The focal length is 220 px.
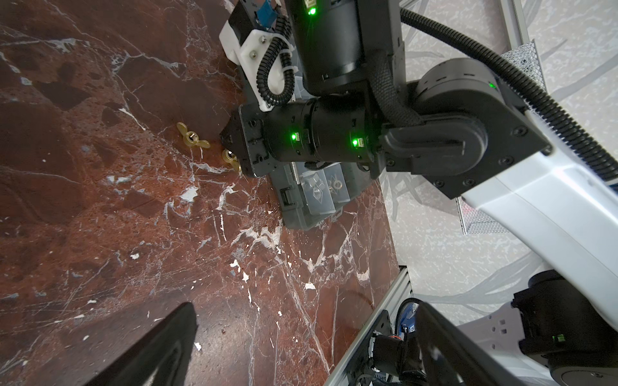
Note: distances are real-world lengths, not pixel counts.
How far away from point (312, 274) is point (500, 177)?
313 millimetres

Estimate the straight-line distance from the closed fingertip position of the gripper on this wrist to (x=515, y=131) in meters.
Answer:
0.145

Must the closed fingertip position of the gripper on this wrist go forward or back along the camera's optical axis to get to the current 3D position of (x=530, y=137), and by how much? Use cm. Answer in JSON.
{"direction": "forward", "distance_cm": 2.5}

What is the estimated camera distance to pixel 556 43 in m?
0.457

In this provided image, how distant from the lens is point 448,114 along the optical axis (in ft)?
0.421

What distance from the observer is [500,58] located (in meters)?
0.140

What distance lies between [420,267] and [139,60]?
80.2 centimetres

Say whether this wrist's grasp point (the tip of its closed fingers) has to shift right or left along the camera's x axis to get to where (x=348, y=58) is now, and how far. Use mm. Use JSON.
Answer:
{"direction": "right", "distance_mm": 27}

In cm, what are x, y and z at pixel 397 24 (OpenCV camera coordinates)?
(5.6, -9.7, 13.5)

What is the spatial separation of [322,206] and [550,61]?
581 mm

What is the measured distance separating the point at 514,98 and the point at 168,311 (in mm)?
334

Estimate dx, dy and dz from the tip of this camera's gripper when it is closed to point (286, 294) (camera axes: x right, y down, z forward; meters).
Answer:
(-0.032, 0.099, 0.245)

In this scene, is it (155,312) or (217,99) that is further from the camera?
(217,99)

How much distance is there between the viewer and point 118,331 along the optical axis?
0.635ft

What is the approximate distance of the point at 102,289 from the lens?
19.1 cm

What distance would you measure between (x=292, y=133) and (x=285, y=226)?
194mm

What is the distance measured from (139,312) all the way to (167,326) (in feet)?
0.597

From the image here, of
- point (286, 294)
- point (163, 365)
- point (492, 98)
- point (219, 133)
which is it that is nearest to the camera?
point (163, 365)

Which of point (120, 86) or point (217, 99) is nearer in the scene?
point (120, 86)

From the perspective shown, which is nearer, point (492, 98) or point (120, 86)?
point (492, 98)

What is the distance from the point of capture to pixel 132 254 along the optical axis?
0.209 m

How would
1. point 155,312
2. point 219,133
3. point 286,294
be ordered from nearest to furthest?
1. point 155,312
2. point 219,133
3. point 286,294

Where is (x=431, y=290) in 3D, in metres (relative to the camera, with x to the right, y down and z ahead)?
(0.394, 0.293, 0.687)

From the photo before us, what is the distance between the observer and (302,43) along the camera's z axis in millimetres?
144

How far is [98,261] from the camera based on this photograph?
0.192 m

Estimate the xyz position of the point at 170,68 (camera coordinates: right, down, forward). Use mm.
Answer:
(-166, -141, 263)

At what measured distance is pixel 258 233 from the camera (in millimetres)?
319
